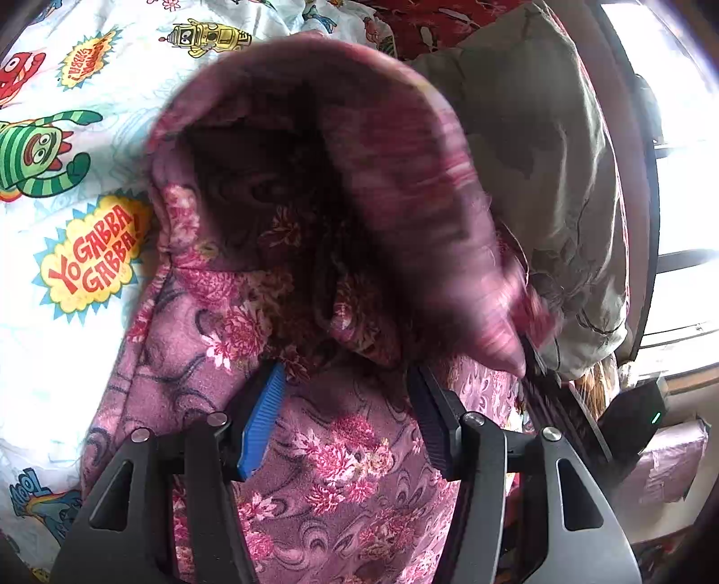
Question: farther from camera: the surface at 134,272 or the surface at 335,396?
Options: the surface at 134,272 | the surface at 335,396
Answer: the surface at 335,396

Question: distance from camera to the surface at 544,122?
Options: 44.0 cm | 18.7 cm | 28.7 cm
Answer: 18.7 cm

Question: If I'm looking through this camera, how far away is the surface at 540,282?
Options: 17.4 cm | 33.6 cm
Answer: 33.6 cm

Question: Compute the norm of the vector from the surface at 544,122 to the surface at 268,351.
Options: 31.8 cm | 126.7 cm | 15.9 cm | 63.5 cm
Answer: 31.8 cm

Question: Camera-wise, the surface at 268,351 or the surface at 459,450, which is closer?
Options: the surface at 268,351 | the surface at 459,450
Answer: the surface at 459,450

